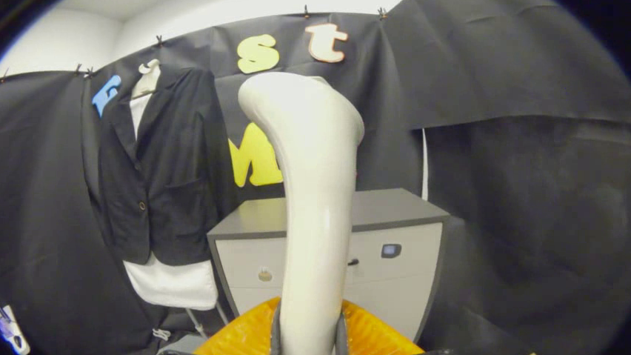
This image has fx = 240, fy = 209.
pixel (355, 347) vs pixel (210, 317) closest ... pixel (355, 347)
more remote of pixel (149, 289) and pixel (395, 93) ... pixel (395, 93)
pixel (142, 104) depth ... 52.1 cm
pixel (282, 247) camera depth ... 47.8 cm
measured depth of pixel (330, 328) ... 9.1 cm
